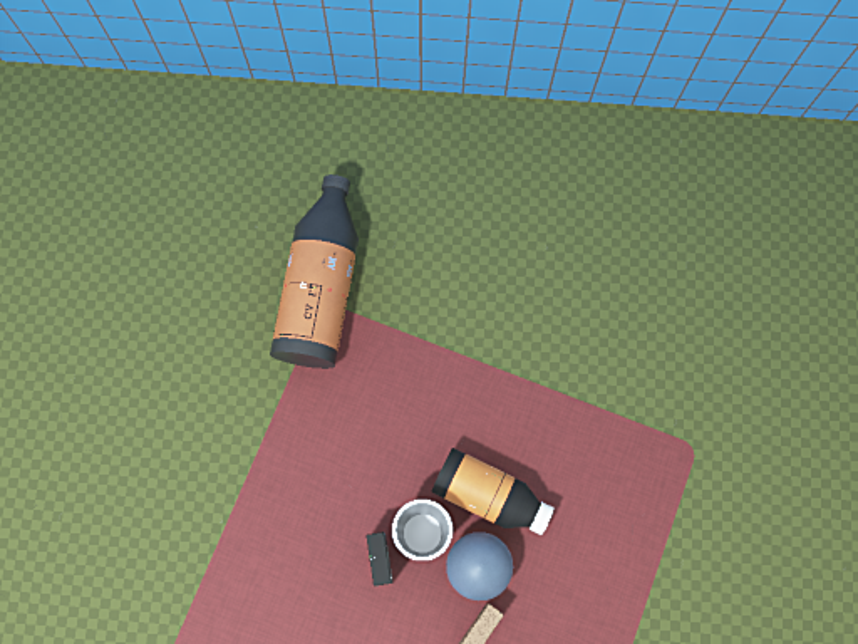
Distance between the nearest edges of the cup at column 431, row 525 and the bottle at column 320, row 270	6.6 inches
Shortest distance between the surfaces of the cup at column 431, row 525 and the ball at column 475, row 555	0.3 inches
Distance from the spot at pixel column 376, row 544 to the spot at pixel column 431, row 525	3.3 inches
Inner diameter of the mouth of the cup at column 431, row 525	2.0 inches
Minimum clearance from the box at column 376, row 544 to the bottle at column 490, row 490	2.5 inches
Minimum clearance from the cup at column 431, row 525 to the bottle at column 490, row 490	0.6 inches
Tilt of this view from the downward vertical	14 degrees
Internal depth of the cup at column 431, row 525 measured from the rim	2.9 inches
